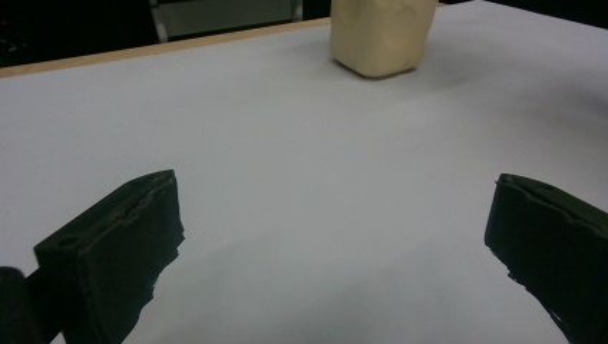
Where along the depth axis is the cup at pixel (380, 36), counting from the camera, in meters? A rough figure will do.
roughly 0.29 meters
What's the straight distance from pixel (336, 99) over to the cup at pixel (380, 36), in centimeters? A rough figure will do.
roughly 7 centimeters
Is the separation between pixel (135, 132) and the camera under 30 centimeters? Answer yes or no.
yes
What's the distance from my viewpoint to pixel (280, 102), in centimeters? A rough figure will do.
roughly 28 centimeters
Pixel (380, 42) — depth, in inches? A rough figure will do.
roughly 11 inches
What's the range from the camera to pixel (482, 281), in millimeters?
roughly 149 millimeters
